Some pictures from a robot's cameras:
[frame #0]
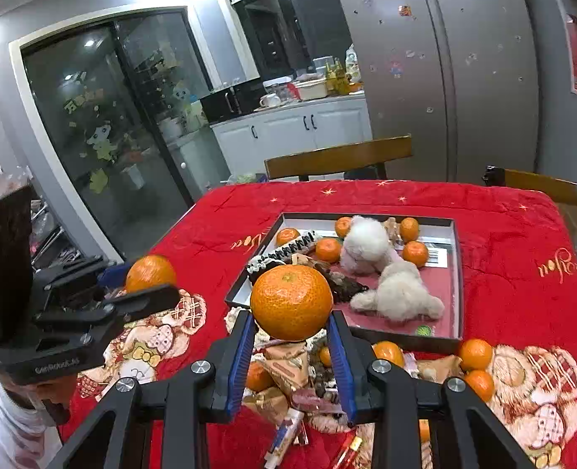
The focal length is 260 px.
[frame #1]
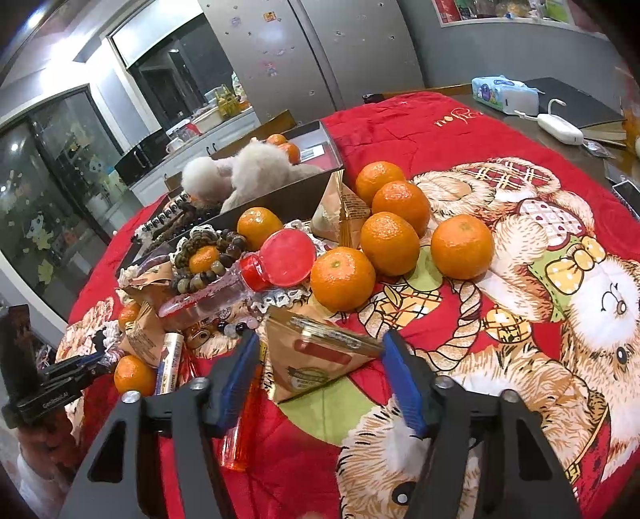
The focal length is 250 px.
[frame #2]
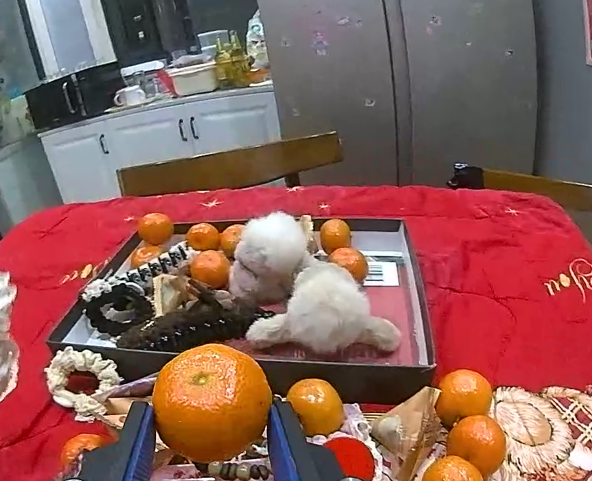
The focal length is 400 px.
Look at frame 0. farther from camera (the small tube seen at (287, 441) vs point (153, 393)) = the small tube seen at (287, 441)
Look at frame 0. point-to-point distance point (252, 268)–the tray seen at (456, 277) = 11.5 inches
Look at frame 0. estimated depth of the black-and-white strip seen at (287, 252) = 16.2 inches
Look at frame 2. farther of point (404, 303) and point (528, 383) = point (404, 303)
